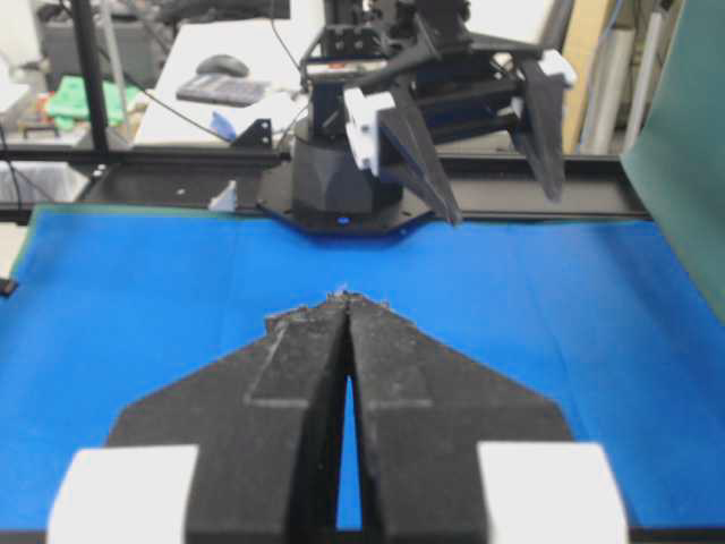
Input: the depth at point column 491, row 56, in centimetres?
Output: Roughly 43.3 centimetres from the viewpoint.
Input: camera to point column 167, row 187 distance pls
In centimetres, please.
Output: 89.4 centimetres from the camera.
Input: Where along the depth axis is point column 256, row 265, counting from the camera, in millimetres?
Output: Roughly 732 millimetres.
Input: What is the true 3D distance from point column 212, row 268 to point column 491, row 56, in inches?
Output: I'd say 15.3 inches.
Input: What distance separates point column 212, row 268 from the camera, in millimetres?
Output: It's 728 millimetres away.
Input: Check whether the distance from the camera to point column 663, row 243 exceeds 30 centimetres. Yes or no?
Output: Yes
